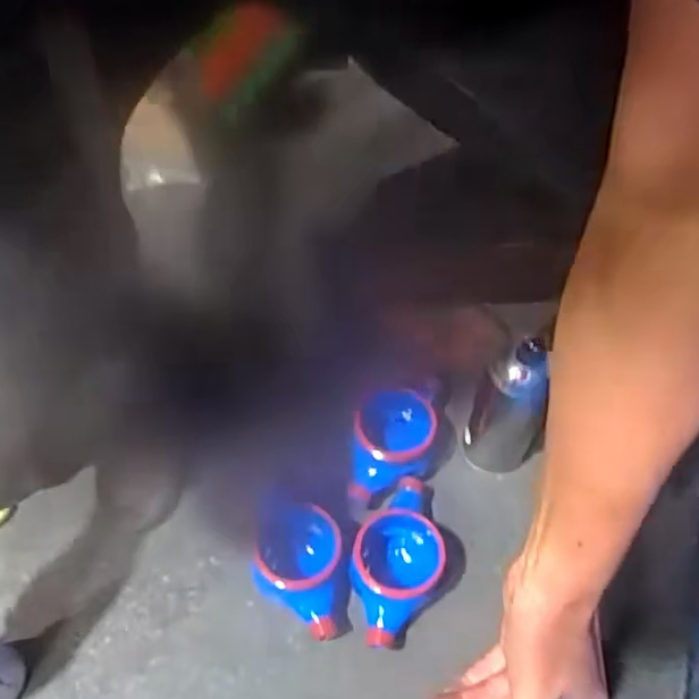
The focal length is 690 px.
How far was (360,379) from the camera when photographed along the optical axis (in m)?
0.78

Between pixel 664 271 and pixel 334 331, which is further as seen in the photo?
pixel 334 331

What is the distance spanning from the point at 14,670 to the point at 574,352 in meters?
0.55

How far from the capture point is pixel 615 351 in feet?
1.06

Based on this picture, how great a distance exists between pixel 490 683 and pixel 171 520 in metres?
0.37

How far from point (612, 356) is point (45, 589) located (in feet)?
1.86

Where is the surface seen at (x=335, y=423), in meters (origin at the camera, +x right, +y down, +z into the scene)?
(-0.017, 0.084, 0.749)

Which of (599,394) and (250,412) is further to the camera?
(250,412)

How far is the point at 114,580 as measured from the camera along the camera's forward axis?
64.8 cm

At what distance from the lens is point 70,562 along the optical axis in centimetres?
65.5

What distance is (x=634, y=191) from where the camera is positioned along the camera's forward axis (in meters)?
0.31

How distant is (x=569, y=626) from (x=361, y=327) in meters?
0.47

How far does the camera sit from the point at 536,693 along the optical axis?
378mm

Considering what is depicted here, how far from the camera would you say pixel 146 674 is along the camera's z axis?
1.942 feet

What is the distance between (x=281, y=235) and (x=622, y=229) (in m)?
0.57

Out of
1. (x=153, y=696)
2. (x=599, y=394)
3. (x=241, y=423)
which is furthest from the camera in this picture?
(x=241, y=423)

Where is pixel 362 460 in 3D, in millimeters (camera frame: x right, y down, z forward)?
(11, 114, 693)

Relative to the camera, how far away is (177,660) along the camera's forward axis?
601 millimetres

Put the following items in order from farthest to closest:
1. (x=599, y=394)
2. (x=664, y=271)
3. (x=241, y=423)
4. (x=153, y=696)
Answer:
(x=241, y=423) → (x=153, y=696) → (x=599, y=394) → (x=664, y=271)

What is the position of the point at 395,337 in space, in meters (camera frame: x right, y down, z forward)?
(0.049, -0.009, 0.784)

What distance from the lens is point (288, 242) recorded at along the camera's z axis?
0.83 metres

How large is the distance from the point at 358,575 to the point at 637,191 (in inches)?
16.70

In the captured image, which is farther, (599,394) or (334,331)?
(334,331)
